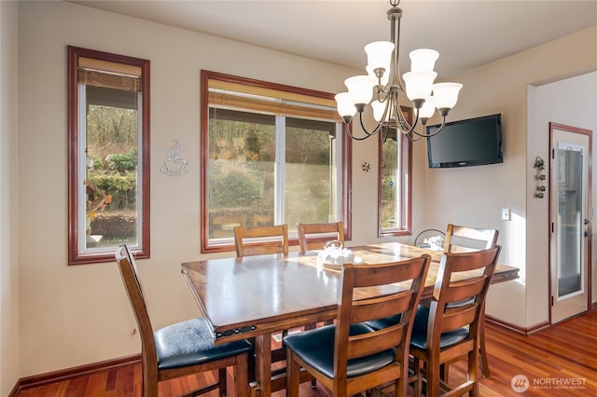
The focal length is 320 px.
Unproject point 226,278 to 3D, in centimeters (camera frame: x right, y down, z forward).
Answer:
(-41, 45, 183)

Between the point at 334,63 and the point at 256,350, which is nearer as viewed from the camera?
the point at 256,350

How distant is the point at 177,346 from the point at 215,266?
0.53 metres

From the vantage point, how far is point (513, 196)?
3.14 m

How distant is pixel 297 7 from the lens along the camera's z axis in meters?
2.32

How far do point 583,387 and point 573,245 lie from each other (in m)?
1.82

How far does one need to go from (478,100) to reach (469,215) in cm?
125

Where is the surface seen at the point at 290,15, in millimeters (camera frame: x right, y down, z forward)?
(-59, -1371, 2426)

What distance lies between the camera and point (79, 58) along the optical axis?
2326 mm

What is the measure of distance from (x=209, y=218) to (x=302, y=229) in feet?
2.81

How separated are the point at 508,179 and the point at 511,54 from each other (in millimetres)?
1201

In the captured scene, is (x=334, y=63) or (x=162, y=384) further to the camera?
(x=334, y=63)

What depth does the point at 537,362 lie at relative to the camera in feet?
8.38

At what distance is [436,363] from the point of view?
165 centimetres

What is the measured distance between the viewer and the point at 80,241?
239 centimetres

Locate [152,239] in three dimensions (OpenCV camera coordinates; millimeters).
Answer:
(-1157, 322, 2570)

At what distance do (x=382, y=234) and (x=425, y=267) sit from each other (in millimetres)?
2341

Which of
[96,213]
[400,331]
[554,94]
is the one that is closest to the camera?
[400,331]

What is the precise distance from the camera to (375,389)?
1771mm

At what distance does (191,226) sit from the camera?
272cm

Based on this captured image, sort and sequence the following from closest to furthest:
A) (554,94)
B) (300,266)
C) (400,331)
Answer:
(400,331)
(300,266)
(554,94)

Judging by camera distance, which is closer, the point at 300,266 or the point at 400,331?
the point at 400,331

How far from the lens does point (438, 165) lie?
373cm
